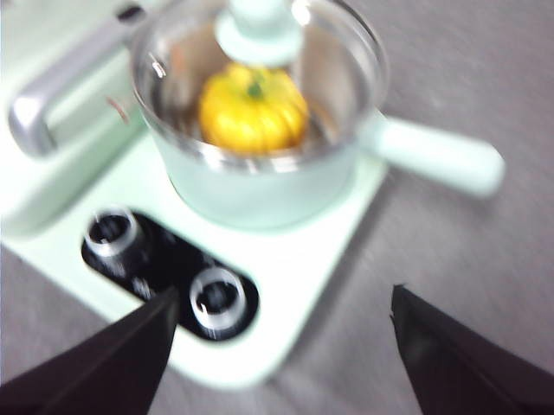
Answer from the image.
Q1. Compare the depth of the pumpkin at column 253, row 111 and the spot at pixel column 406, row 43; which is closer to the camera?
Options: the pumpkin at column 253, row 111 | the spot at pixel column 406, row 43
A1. the pumpkin at column 253, row 111

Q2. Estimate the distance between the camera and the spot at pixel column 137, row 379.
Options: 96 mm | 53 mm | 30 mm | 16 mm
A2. 96 mm

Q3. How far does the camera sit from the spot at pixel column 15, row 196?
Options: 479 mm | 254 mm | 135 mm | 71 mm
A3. 254 mm

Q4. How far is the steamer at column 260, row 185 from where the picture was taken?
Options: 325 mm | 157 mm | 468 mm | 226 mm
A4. 226 mm

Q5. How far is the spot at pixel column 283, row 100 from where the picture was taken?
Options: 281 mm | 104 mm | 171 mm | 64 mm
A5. 281 mm

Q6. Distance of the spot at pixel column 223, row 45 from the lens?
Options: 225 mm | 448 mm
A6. 225 mm

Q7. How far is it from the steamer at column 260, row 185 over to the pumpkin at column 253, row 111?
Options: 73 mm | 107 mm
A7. 73 mm

